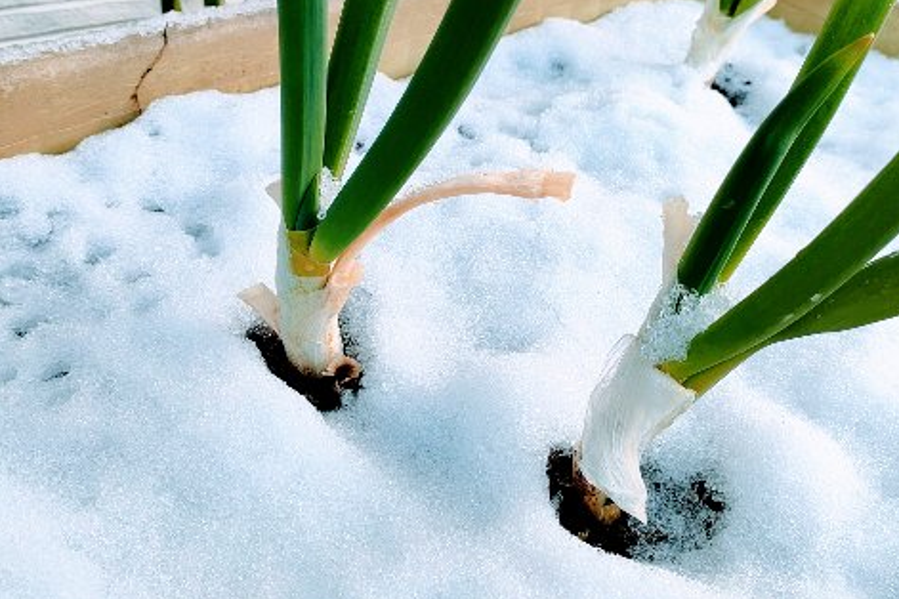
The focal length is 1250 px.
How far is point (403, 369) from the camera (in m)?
0.492
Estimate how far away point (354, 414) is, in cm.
47.1
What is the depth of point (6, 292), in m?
0.492
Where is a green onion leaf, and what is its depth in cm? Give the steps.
Position in the image: (760, 168)
Edges: (682, 285), (863, 37)
Apparent span = √((863 − 682)² + (285 − 37)²) = 307 px
Real span ≈ 9.5 cm
Distance from the camera = focal length × real span ÷ apparent span = 1250 × 9.5 ÷ 307 = 38.7 cm
